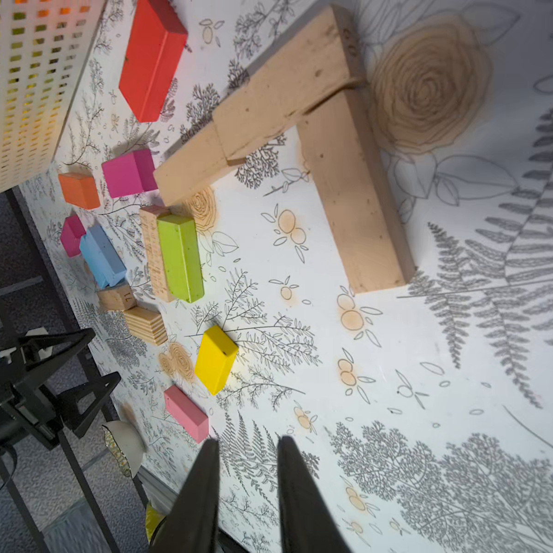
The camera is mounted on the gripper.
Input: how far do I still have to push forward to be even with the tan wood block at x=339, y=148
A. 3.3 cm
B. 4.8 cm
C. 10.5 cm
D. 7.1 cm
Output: D
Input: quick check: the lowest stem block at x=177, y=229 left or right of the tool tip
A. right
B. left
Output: B
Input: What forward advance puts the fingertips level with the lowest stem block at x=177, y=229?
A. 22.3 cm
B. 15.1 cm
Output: B
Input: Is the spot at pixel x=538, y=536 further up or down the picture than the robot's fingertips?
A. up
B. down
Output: B
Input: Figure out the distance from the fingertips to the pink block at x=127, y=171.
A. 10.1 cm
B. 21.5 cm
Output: B
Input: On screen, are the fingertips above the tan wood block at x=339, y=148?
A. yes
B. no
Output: B
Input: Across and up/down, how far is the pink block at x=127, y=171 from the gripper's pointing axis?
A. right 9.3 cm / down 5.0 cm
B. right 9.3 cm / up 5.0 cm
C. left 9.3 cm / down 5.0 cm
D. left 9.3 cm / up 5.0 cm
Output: D
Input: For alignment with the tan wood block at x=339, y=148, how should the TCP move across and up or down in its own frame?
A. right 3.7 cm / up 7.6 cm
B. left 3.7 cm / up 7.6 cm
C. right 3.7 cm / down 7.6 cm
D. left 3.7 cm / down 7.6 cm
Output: A
